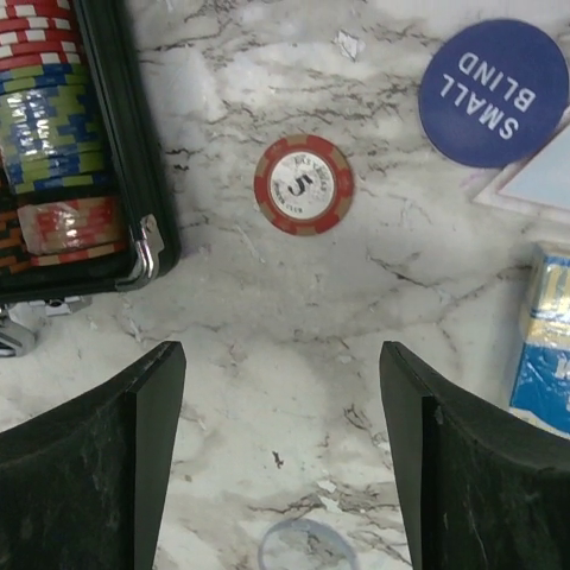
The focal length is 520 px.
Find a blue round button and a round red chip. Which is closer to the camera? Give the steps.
Blue round button: at (493, 94), depth ≈ 17.1 cm
Round red chip: at (304, 181), depth ≈ 20.2 cm
Depths: 17.1 < 20.2
Answer: blue round button
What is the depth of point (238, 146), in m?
0.208
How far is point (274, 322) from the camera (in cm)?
22.6
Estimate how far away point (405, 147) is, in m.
0.191
